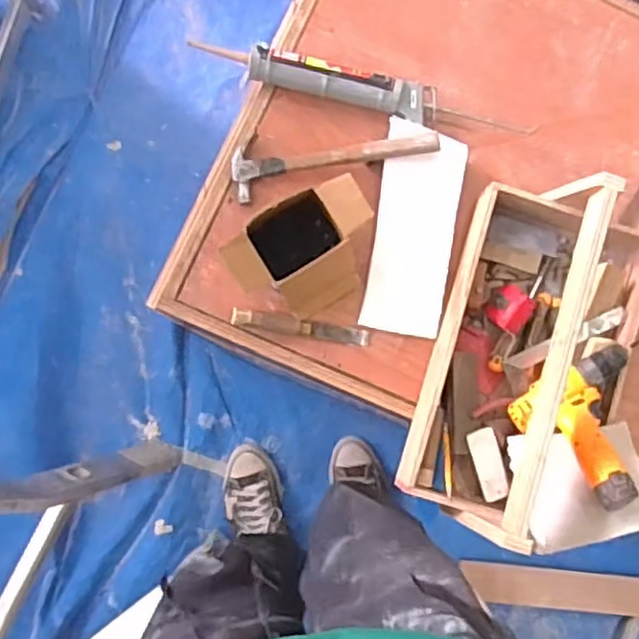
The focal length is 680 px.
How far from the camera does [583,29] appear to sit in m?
1.087

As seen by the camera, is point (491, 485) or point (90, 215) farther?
point (90, 215)

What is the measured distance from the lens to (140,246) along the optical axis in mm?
1369

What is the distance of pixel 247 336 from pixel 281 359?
64 millimetres

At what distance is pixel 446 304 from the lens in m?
1.022

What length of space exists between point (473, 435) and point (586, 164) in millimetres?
476

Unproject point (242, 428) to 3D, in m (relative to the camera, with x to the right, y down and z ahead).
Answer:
(-0.149, 0.213, 1.339)

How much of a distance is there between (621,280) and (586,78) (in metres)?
0.345

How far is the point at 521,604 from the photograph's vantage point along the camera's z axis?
1.300 meters

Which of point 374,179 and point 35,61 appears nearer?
point 374,179

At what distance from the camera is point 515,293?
987mm

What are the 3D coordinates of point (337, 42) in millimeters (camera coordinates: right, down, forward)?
(28, -431, 1054)

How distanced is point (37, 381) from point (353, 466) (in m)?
0.602

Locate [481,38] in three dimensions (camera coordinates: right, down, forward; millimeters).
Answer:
(261, -453, 1078)

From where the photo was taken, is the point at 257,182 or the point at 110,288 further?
the point at 110,288

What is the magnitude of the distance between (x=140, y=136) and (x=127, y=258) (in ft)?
0.784

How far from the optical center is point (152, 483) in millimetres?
1316

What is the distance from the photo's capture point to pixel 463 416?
997 millimetres

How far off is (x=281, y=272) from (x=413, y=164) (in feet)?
0.841

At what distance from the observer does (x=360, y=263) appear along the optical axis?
40.52 inches

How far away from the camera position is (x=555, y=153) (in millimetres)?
1078
